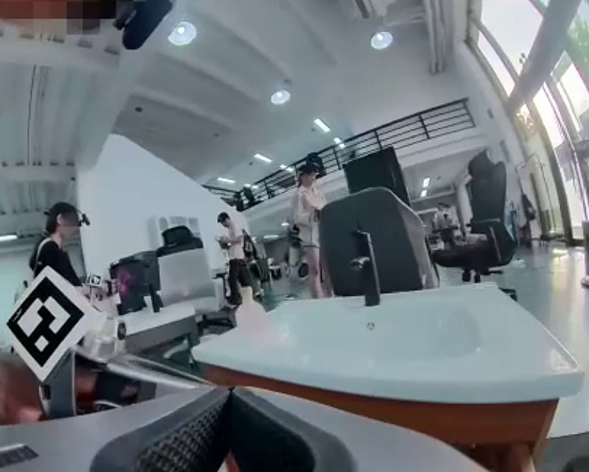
farther object (the sink at [389, 344] | the spot at [171, 282]): The spot at [171, 282].
the spot at [96, 122] or the spot at [144, 241] in front: The spot at [96, 122].
depth to the spot at [157, 381]: 0.1 meters.
the spot at [360, 343] distance from lens: 0.3 meters.
camera range to the spot at [186, 111]: 6.3 meters.
true distance the spot at [341, 256] to the spot at [96, 122]: 2.5 meters.
